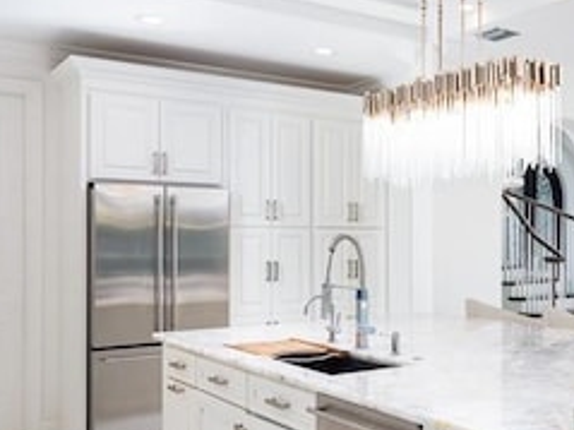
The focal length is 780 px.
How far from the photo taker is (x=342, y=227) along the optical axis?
5928mm

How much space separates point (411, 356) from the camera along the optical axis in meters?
3.05

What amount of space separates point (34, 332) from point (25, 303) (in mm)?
200

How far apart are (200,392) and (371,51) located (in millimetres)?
2743

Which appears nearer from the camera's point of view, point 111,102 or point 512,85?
point 512,85

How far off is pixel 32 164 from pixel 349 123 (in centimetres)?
219

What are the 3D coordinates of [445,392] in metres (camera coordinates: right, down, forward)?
(0.48, 0.54, 2.29)

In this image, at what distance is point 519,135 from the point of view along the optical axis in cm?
290

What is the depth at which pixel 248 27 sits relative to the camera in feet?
16.3

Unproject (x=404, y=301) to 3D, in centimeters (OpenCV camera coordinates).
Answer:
(93, 68, 600)

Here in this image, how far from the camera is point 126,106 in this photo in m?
5.29

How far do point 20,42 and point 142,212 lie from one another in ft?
4.58

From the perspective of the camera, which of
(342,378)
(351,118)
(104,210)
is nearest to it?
(342,378)

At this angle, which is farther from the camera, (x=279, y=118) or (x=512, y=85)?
(x=279, y=118)

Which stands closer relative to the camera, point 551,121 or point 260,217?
point 551,121

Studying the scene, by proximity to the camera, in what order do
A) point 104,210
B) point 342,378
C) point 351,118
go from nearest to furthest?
point 342,378
point 104,210
point 351,118

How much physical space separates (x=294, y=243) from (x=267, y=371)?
116 inches

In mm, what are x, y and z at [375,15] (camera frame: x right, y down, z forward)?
(554, -1182, 4746)

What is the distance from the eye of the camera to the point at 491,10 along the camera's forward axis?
14.9ft

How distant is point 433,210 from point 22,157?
9.39 feet

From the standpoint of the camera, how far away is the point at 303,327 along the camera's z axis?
4036 mm

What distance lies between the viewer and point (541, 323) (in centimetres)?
399

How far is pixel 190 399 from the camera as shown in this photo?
12.1ft
